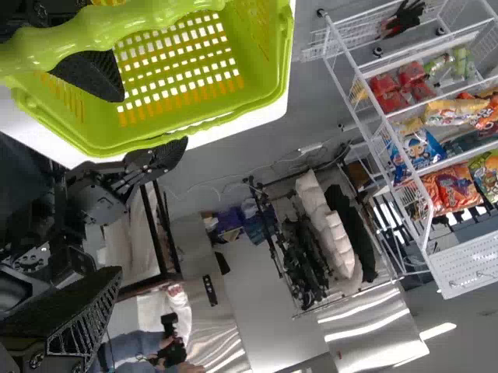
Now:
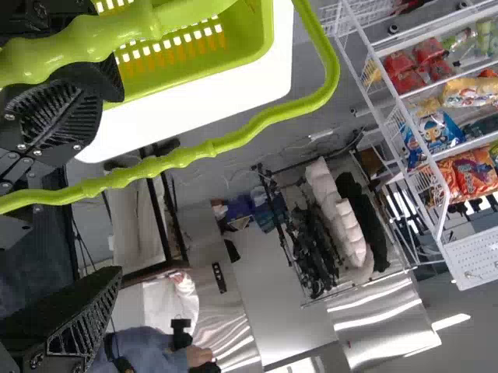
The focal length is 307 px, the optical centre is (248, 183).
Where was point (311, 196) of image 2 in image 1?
[301, 209]
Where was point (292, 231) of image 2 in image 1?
[283, 242]
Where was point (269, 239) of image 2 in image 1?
[259, 251]
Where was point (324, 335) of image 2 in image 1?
[314, 347]
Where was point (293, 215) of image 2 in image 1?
[284, 227]
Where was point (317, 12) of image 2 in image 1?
[307, 36]
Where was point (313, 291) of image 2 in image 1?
[304, 302]
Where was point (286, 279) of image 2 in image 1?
[277, 291]
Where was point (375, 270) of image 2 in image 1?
[364, 280]
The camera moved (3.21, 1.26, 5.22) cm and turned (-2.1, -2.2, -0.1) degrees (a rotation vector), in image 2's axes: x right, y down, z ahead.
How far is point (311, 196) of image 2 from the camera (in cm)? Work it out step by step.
In image 1: (301, 209)
Lens distortion: small
Corrected for the turn = (301, 209) rotated by (2.1, 2.2, 0.1) degrees = (313, 198)
Parallax in x = 313 - 311 = 2 px, too small to triangulate
Depth ≈ 345.5 cm
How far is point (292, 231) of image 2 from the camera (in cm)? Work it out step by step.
In image 1: (283, 242)
Lens distortion: small
Corrected for the turn = (283, 242) rotated by (2.1, 2.2, 0.1) degrees = (295, 231)
Parallax in x = 295 - 292 = 3 px, too small to triangulate
Depth ≈ 328.7 cm
